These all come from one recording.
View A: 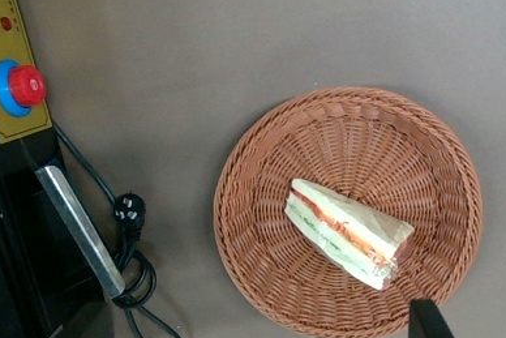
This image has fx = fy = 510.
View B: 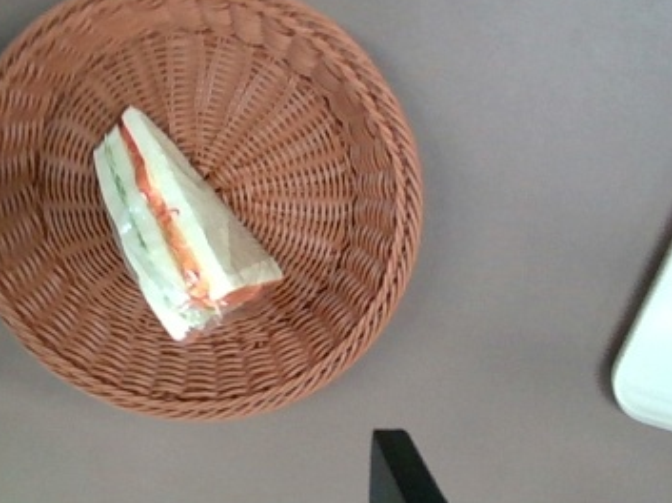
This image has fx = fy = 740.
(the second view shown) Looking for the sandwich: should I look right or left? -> left
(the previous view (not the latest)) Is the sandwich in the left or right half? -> right
